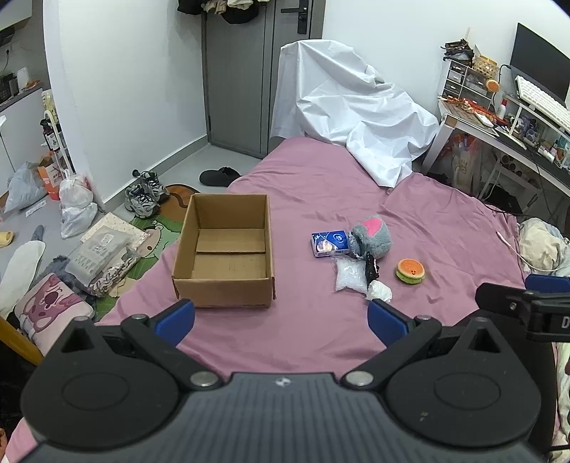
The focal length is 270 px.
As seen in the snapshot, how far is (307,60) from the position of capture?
796 mm

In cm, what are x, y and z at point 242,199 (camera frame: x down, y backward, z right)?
(-7.4, -50.2, -7.7)

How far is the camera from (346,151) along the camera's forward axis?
804 millimetres

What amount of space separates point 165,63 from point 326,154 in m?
1.102

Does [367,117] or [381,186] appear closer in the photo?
[381,186]

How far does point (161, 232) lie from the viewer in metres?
1.147

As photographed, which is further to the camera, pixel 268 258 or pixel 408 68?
pixel 408 68

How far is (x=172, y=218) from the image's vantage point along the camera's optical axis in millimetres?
1212

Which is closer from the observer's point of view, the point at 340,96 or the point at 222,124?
the point at 340,96

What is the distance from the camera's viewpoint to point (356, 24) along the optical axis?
87.8cm

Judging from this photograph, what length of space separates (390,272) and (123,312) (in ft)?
1.663

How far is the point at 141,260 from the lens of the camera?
40.25 inches

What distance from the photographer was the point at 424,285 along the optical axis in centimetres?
45.4

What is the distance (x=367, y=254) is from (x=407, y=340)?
1.305 feet

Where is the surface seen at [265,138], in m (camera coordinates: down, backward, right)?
(-0.610, -1.549, -0.104)

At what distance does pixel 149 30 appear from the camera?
91.3 centimetres

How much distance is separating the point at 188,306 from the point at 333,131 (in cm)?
86.1

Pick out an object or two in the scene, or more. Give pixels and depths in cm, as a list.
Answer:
- empty cardboard box (224,249): 51.3 cm
- pink bed (302,199): 62.8 cm
